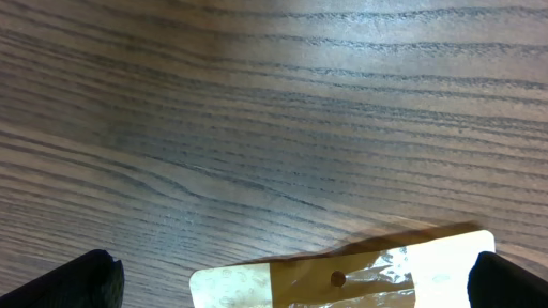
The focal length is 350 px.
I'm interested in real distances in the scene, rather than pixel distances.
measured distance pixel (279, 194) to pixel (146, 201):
6.4 cm
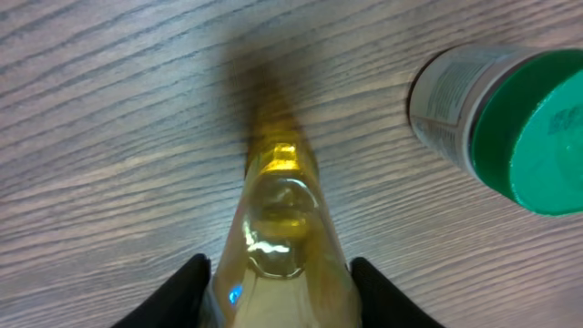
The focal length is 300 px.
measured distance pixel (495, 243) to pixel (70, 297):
33.6 cm
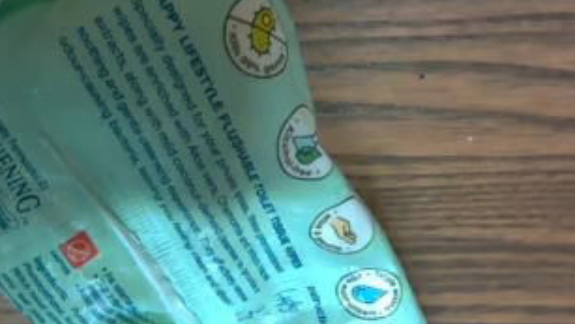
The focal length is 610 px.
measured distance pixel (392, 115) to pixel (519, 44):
2.8 cm
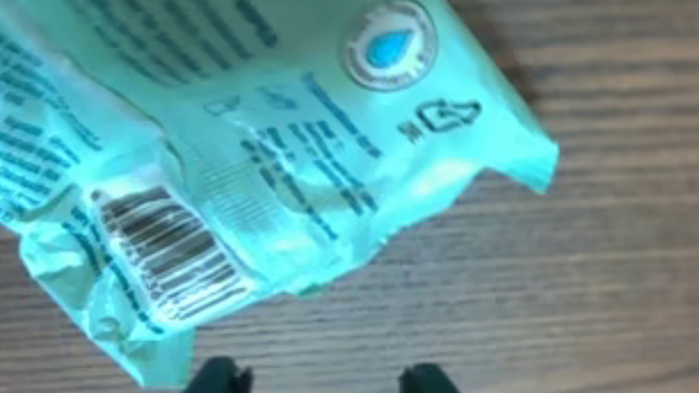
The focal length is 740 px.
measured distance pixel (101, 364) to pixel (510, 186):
8.9 cm
